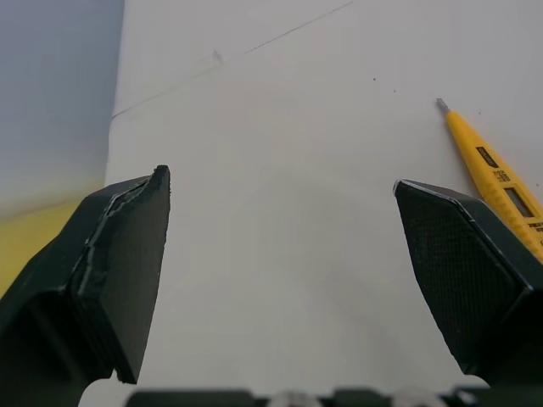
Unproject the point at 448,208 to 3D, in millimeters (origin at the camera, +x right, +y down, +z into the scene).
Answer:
(38, 1, 72)

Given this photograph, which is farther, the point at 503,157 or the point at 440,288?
the point at 503,157

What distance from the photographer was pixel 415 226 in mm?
88

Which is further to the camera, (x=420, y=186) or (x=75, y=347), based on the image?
(x=420, y=186)

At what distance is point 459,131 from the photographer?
200 millimetres

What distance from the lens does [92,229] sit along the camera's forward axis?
0.06m

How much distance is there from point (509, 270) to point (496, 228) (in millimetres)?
11

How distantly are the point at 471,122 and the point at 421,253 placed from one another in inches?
6.34

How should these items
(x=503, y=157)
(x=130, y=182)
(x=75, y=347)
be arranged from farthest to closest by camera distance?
1. (x=503, y=157)
2. (x=130, y=182)
3. (x=75, y=347)

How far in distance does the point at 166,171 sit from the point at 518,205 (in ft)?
0.56

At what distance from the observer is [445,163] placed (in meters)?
0.20

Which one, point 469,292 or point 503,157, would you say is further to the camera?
point 503,157

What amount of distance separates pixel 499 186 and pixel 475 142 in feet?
0.11

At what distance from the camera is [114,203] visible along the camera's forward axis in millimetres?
68

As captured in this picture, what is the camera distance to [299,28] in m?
0.37

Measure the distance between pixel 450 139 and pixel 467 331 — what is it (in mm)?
169

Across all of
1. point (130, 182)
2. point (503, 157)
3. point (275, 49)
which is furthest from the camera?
point (275, 49)

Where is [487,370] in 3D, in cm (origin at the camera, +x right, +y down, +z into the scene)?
(4.1, 3.2, 6.3)

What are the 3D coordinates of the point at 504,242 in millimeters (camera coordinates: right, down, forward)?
(44, 7, 62)

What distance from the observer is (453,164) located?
196 millimetres

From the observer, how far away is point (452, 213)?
7.1 cm

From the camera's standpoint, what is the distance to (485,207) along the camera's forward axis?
0.07 m
